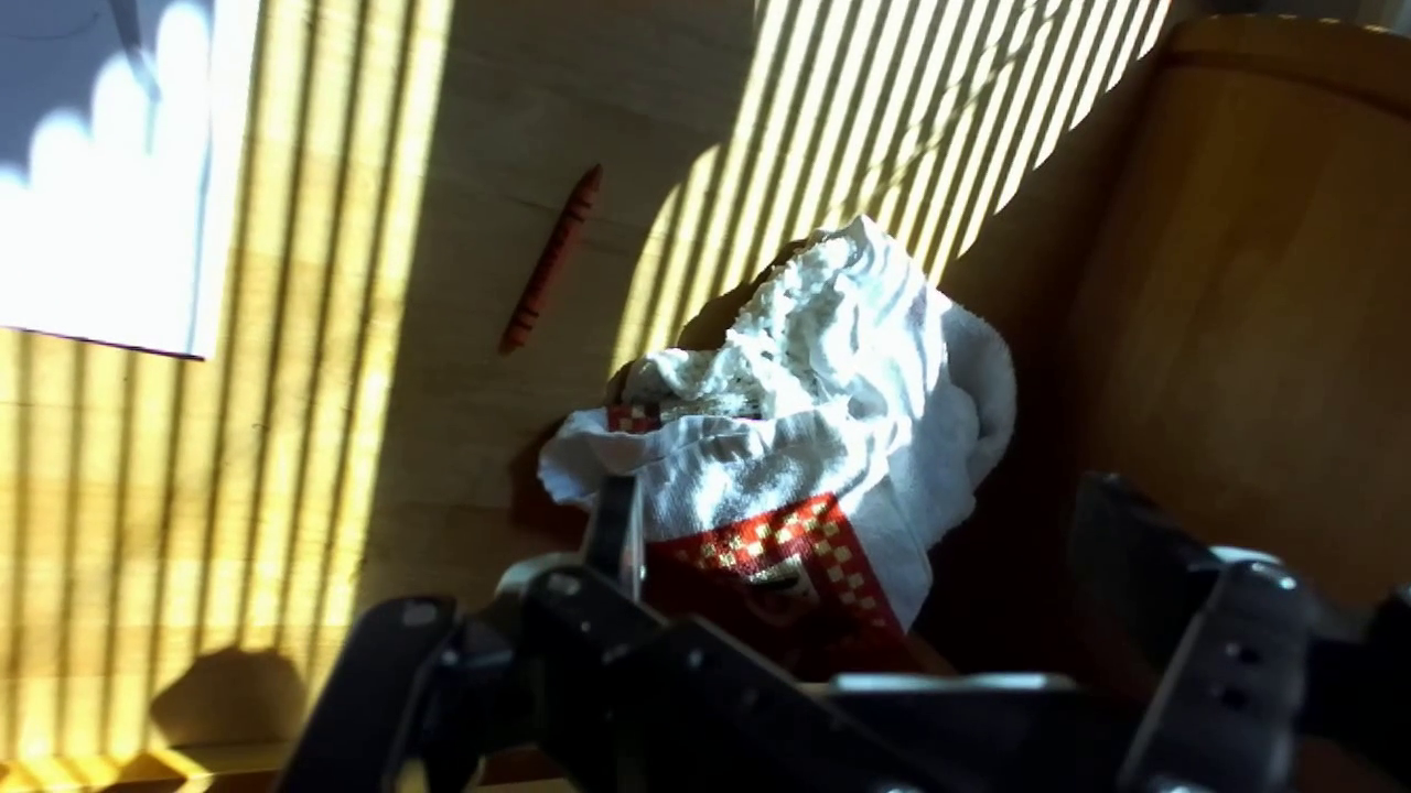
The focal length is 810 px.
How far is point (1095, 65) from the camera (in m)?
0.43
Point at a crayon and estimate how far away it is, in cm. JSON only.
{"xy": [550, 261], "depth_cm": 34.9}
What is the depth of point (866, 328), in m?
0.38
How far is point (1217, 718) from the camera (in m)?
0.08
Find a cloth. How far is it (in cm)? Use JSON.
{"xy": [793, 441], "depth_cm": 36.2}
